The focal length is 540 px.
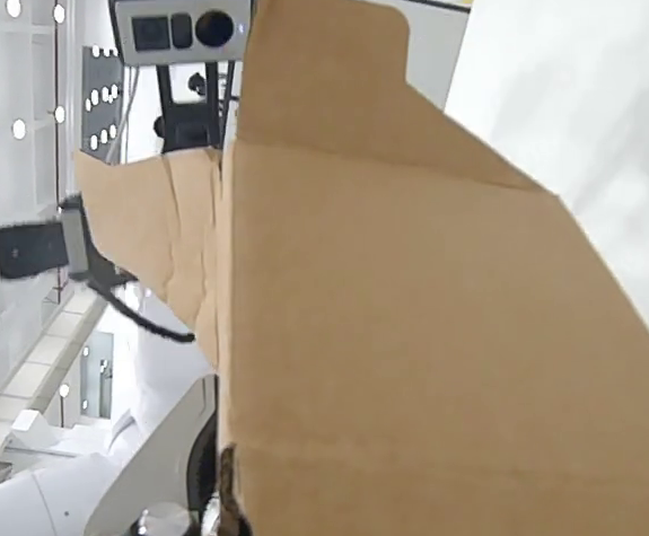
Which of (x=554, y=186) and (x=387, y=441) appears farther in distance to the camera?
(x=554, y=186)

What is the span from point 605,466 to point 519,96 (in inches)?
15.86

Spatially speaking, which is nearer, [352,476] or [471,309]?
[352,476]

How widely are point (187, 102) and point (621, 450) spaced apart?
0.296 meters

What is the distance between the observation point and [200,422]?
100mm

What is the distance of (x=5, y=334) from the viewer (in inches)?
226.24

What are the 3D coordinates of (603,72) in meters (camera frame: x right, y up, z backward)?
(0.157, 0.111, -0.343)

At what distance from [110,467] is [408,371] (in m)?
0.540

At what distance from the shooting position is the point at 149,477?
3.49 inches

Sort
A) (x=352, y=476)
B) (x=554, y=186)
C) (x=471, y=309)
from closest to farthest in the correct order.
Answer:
(x=352, y=476)
(x=471, y=309)
(x=554, y=186)

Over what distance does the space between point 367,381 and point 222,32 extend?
233 millimetres

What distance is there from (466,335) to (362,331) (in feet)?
0.049

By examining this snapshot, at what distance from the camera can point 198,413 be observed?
0.103 meters

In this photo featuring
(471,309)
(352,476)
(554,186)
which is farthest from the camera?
(554,186)

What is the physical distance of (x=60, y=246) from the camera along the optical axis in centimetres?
21.4

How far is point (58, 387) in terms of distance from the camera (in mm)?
5511

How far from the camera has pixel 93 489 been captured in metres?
0.499

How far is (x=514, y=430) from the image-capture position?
0.070 meters

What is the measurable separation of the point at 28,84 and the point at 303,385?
720.1cm

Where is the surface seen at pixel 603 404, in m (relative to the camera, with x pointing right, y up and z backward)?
(0.037, -0.018, -0.074)

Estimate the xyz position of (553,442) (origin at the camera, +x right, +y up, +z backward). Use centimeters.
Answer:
(2.9, -2.2, -7.0)

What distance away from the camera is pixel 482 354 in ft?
0.253
